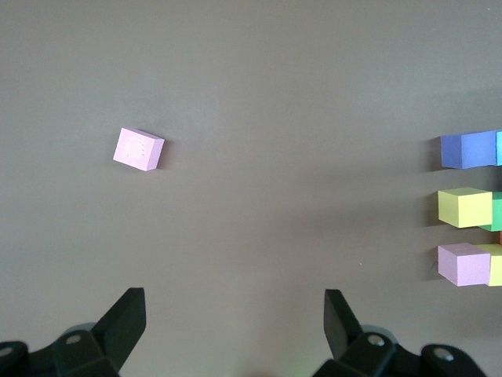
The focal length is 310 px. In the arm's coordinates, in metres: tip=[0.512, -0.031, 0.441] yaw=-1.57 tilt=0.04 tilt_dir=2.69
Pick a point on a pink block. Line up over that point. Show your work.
Pink block: at (138, 149)
Going straight down, the gripper lands at: (252, 195)
Offset right in the picture ≈ -0.199 m
Offset up in the picture ≈ 0.094 m
Picture right, in the arm's axes = (cos(yaw), sin(yaw)) = (cos(-1.57), sin(-1.57)) = (0.001, -1.000)
Picture up, in the arm's axes = (-sin(yaw), cos(yaw)) = (1.000, 0.001)
Move = offset right * picture right + offset up * picture up = -0.199 * (0.001, -1.000) + 0.094 * (1.000, 0.001) = (0.094, 0.199) m
Goal = tip + move = (0.512, -0.031) + (0.094, 0.199) = (0.606, 0.168) m
Distance to move = sqrt(0.094^2 + 0.199^2) = 0.220 m
Lined up to begin with (within 0.02 m)? 0.220 >= 0.02, so no
